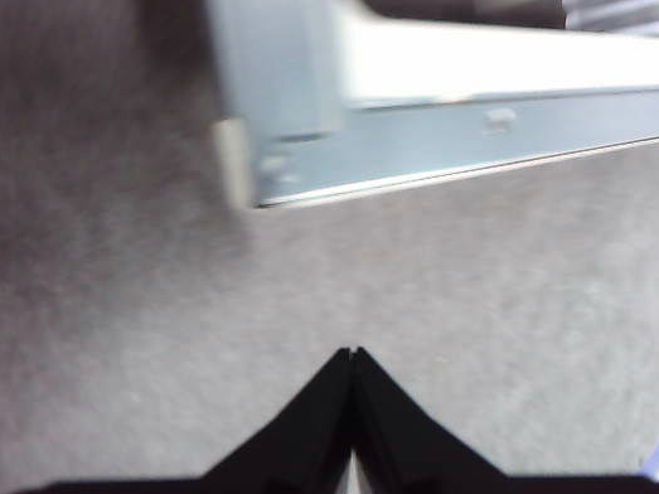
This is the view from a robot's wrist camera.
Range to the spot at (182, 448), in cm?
16.5 centimeters

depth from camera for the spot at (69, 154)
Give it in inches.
5.5 inches

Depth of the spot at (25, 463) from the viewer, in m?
0.140 meters

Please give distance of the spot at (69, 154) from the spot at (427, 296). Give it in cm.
13.7 centimeters

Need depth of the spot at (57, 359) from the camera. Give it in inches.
5.6 inches

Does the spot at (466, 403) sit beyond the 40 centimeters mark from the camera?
nope

